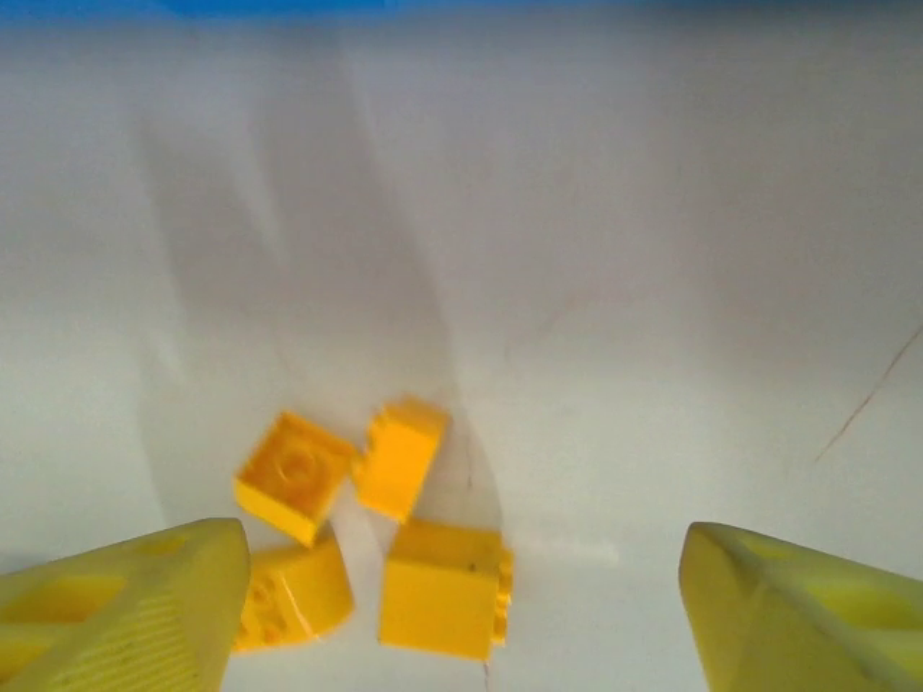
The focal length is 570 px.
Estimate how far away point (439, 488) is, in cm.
21.3
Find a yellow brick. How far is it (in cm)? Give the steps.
Position in the image: (447, 594)
Edge pixels: (383, 580), (509, 599)
Span in pixels = √((509 - 383)² + (599 - 580)²) = 127 px
Actual span ≈ 4.2 cm
Distance from the camera = focal length × actual span / span in pixels = 570 × 4.2 / 127 = 18.9 cm
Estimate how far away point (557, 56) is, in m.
0.19
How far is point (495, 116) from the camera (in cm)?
19.3
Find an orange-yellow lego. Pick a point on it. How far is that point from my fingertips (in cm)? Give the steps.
Where the fingertips would meet: pixel (466, 548), depth ≈ 9.4 cm
Orange-yellow lego: pixel (286, 486), depth ≈ 19.3 cm
Forward = object depth - fingertip depth = 19.3 - 9.4 = 9.9 cm
Right of the fingertips ≈ -6.0 cm
Down from the fingertips ≈ 1.4 cm
Straight-line distance = √(forward² + right² + down²) = √(9.9² + (-6.0)² + 1.4²) = 11.7 cm
